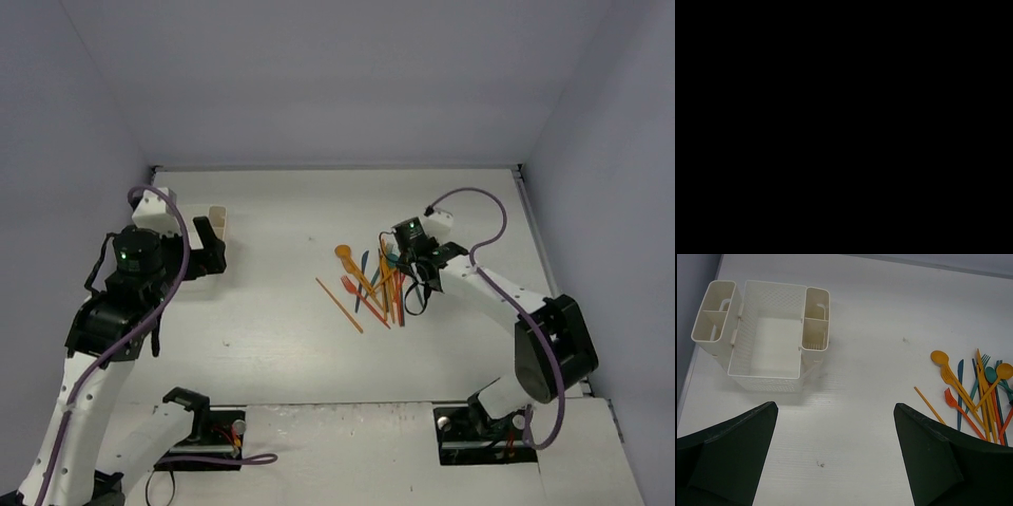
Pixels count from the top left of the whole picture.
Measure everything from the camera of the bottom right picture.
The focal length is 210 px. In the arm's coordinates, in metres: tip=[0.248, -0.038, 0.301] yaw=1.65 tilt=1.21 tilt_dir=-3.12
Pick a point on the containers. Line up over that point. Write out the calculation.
Containers: at (763, 332)
Where the gripper would land: (820, 435)
Error right in the image: about -0.141 m
Error up in the image: about 0.229 m
Image right, in the arm's axes = (cos(yaw), sin(yaw)) = (cos(1.65), sin(1.65)) = (-0.079, 0.997)
Image up, in the arm's axes = (-sin(yaw), cos(yaw)) = (-0.997, -0.079)
Move = error right * image right + error up * image up = -0.141 * (-0.079, 0.997) + 0.229 * (-0.997, -0.079) = (-0.217, -0.159) m
New position = tip + move = (0.248, -0.038) + (-0.217, -0.159) = (0.031, -0.197) m
Length of the move = sqrt((-0.217)^2 + (-0.159)^2) = 0.269 m
Already lined up (within 0.02 m)? 0.269 >= 0.02, so no
